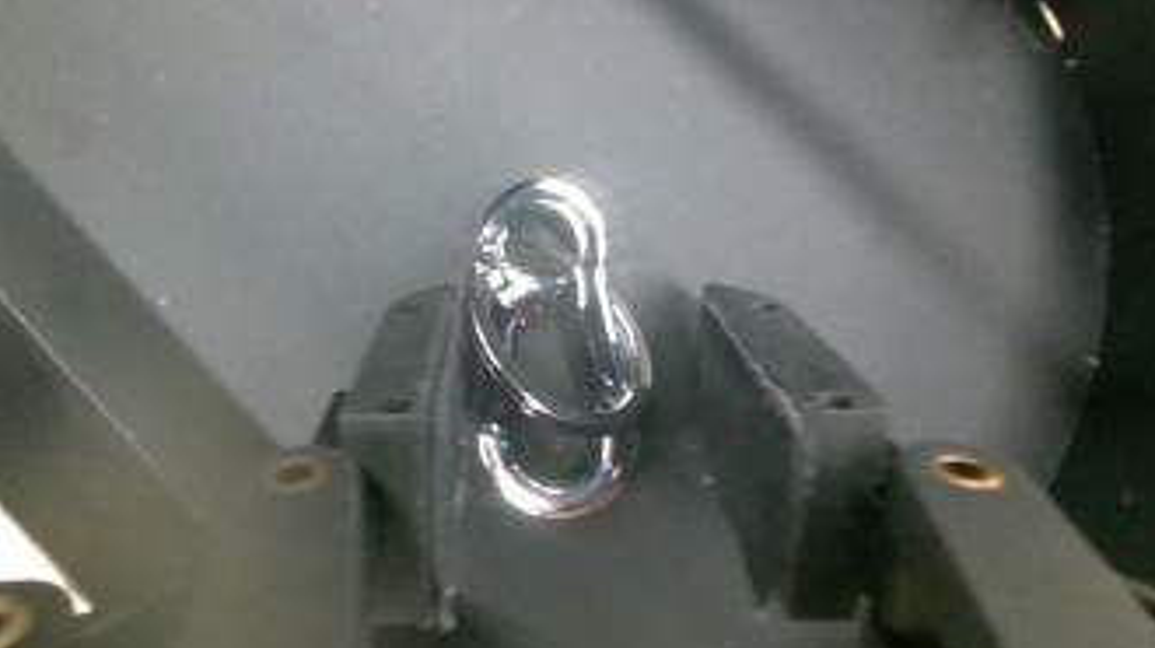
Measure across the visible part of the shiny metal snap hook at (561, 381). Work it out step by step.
Actual size ≈ 5.1 cm
Opposite edges: (542, 180), (574, 515)
Size in pixels = √((574 - 542)² + (515 - 180)²) = 337 px
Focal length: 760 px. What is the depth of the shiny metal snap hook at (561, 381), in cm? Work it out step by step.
Distance = focal length · actual size / size in pixels = 760 · 5.1 / 337 = 11.5 cm
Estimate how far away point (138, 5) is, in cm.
11.5
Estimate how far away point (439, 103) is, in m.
0.12
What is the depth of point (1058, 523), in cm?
6.1
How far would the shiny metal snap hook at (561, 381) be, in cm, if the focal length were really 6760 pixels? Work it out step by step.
Distance = focal length · actual size / size in pixels = 6760 · 5.1 / 337 = 102.3 cm
